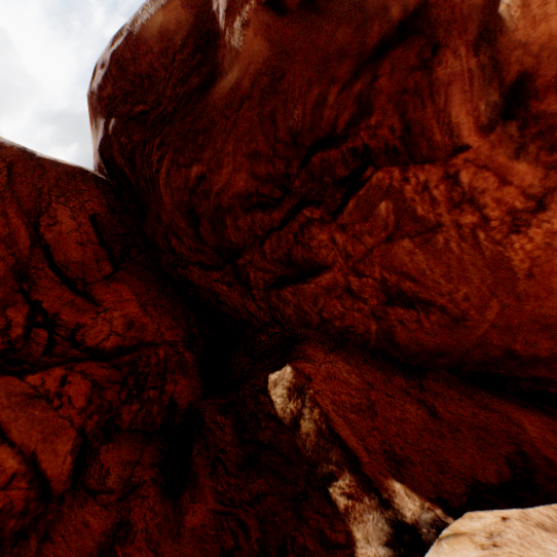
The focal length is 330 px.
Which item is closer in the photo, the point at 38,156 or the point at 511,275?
the point at 511,275

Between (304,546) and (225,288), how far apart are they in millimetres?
6385

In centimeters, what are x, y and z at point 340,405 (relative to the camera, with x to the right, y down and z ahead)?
(120, 247, 644)

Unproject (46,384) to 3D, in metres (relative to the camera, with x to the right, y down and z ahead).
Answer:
(-4.77, 2.19, 6.54)

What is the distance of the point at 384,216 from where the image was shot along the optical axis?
19.8ft

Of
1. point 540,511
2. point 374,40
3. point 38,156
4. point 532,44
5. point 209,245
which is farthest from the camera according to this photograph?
point 38,156

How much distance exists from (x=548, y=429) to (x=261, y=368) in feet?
18.9

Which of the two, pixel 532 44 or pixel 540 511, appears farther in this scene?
pixel 532 44

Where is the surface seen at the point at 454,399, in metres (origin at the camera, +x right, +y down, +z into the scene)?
(3.65, 2.51, 6.99)

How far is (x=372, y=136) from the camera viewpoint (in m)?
5.83

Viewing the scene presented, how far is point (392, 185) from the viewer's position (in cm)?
581

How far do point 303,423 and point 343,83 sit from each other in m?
6.31

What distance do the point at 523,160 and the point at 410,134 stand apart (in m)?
1.65

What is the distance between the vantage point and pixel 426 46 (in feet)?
18.5

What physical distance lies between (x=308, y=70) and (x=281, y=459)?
7412 mm

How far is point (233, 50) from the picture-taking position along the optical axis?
762 cm

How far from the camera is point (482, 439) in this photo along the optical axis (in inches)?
246

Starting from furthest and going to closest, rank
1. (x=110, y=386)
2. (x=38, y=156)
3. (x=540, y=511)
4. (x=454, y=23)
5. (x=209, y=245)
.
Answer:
1. (x=38, y=156)
2. (x=209, y=245)
3. (x=110, y=386)
4. (x=454, y=23)
5. (x=540, y=511)

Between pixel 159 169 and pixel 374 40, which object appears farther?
pixel 159 169

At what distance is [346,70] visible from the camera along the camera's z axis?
6.21 meters

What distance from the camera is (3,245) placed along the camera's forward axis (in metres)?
7.77

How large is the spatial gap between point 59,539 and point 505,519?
20.7ft

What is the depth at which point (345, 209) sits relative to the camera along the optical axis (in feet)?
21.0
